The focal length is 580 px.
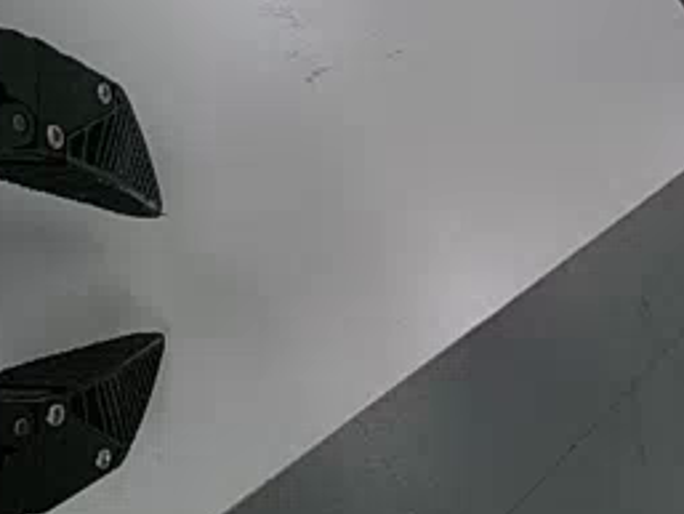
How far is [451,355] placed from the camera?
1184 mm

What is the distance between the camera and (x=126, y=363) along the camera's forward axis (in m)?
0.163

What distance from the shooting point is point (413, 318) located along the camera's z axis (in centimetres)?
24.8

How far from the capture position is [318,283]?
0.237 m

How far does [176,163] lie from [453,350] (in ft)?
3.377

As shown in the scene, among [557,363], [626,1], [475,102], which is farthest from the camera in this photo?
[557,363]

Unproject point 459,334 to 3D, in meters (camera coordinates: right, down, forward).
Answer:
(0.052, 0.034, 0.253)

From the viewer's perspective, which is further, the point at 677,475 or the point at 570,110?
the point at 677,475

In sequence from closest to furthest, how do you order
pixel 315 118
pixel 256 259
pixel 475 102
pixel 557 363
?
1. pixel 256 259
2. pixel 315 118
3. pixel 475 102
4. pixel 557 363

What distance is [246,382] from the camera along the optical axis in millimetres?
213

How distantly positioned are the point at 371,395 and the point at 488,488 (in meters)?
1.008

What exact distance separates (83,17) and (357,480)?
94.1cm

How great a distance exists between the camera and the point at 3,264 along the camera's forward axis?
19.7cm

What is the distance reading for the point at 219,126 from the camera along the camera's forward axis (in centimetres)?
24.5

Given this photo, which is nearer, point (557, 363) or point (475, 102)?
point (475, 102)

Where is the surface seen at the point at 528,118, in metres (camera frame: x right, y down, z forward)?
(0.103, -0.076, 0.318)

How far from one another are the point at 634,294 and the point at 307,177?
1.419m

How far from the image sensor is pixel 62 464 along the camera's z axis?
0.137 meters

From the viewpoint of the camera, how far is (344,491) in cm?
101.0

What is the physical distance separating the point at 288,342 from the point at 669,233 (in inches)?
64.87

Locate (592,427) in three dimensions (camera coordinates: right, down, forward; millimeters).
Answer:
(556, 379, 1251)

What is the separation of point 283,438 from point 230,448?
0.065ft

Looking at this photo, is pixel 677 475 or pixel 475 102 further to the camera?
pixel 677 475
